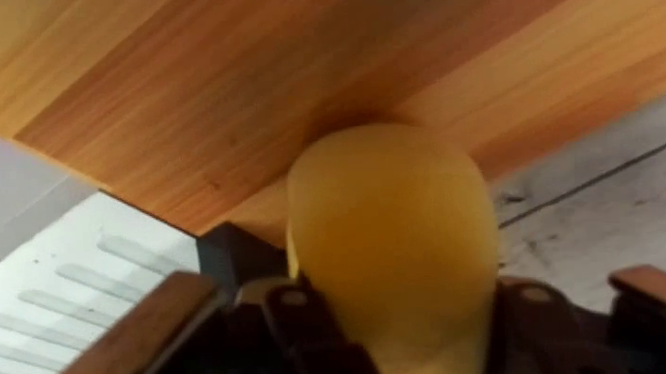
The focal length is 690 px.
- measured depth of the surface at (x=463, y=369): 14.3 cm
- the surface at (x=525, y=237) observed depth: 19.3 cm
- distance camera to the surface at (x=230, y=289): 18.8 cm
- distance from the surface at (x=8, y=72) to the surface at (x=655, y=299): 13.1 cm
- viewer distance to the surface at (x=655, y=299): 13.1 cm
